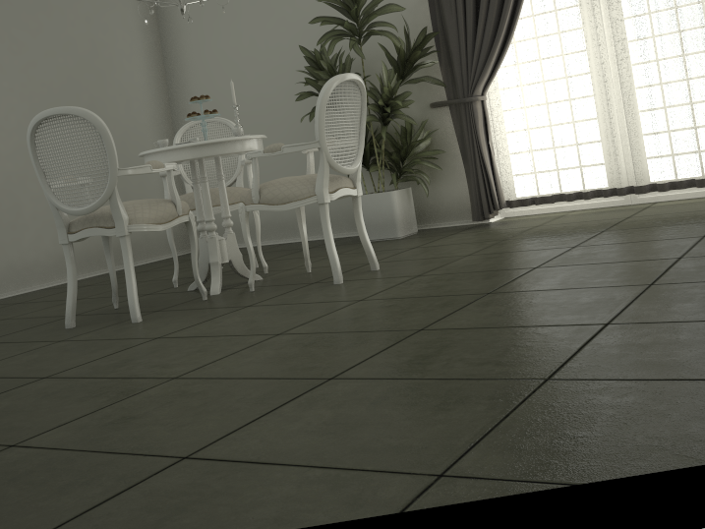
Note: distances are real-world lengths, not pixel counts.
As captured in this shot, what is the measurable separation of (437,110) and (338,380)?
4588 millimetres

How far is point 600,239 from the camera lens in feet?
15.3

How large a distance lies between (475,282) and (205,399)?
5.55ft

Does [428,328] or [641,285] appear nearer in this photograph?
[428,328]

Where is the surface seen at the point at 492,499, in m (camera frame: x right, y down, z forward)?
(0.27, 0.45, 1.76)

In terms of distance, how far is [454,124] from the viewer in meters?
6.51

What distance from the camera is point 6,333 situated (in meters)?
4.40

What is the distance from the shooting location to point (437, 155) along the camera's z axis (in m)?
6.80

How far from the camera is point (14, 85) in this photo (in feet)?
21.5

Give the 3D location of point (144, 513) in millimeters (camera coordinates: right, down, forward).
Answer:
(-386, 456, 1658)

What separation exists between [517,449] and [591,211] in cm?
486

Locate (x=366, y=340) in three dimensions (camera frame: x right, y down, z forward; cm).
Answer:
(4, 25, 293)

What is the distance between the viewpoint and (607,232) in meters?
4.93

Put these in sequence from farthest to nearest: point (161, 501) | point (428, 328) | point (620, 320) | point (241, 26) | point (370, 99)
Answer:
point (241, 26), point (370, 99), point (428, 328), point (620, 320), point (161, 501)

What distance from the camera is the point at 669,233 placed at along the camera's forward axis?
451 cm

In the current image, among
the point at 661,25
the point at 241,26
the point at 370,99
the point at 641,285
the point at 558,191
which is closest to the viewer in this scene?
the point at 641,285

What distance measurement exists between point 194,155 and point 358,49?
190 centimetres

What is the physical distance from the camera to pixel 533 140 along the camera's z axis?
6356mm

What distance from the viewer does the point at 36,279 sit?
6.67m

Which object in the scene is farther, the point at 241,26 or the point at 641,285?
the point at 241,26

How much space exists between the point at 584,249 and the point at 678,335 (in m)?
2.02

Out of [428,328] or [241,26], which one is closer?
[428,328]

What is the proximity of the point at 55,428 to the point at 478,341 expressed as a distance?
48.5 inches
